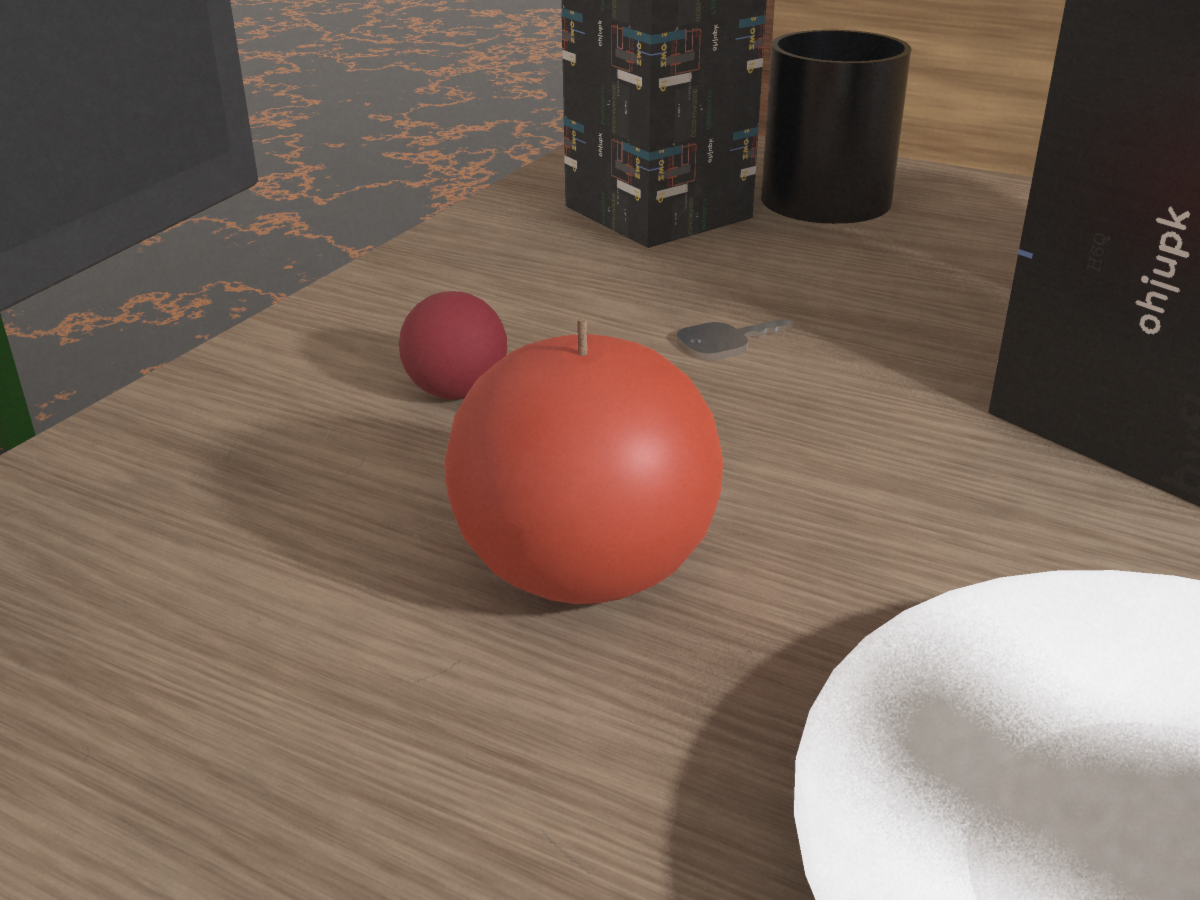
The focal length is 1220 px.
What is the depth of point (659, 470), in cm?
31.4
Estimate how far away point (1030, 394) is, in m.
0.428
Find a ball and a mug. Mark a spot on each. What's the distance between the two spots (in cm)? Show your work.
Ball: pixel (451, 343), depth: about 43.0 cm
Mug: pixel (834, 124), depth: about 58.1 cm
Difference across the image: about 20.2 cm
Depth difference = 58.1 - 43.0 = 15.1 cm
Total distance = sqrt(difference across the image^2 + depth difference^2) = sqrt(20.2^2 + 15.1^2) = 25.2 cm
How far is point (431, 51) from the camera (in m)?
3.970
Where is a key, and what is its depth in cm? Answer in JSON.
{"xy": [723, 338], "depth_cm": 49.1}
